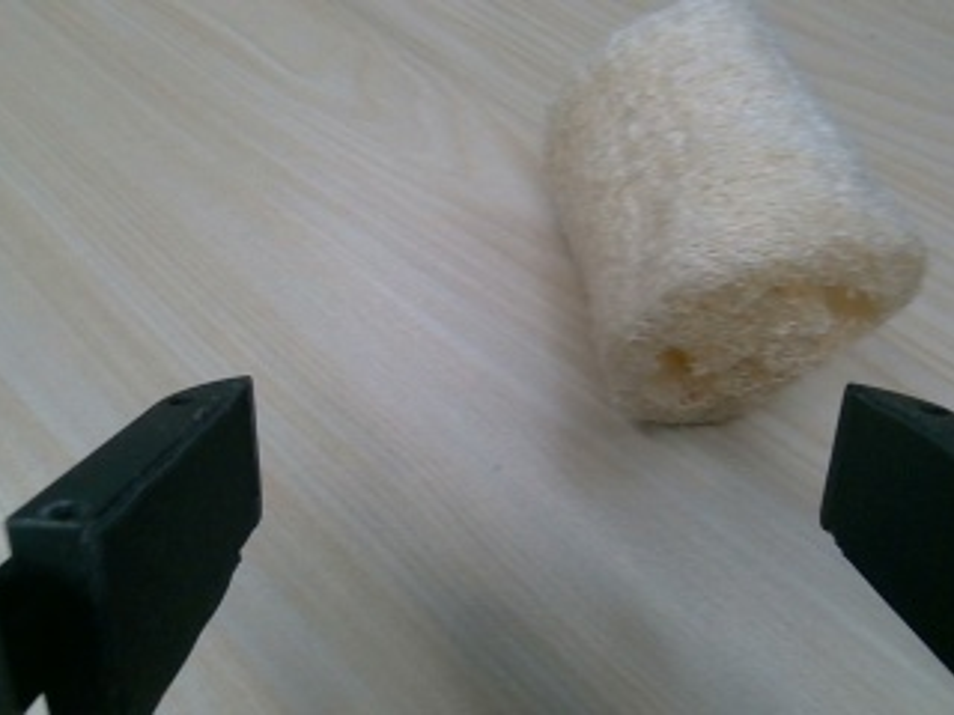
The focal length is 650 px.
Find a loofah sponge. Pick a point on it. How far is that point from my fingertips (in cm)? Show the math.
Where the fingertips would meet: at (527, 394), depth: about 11.2 cm
Loofah sponge: at (752, 257), depth: about 10.8 cm
Forward = object depth - fingertip depth = 10.8 - 11.2 = -0.4 cm
Right of the fingertips: about 3.7 cm
Down from the fingertips: about -2.3 cm
Distance = sqrt(forward^2 + right^2 + down^2) = sqrt((-0.4)^2 + 3.7^2 + (-2.3)^2) = 4.4 cm
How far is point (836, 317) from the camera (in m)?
0.12
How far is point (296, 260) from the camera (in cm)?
17.7
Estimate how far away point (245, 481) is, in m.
0.09
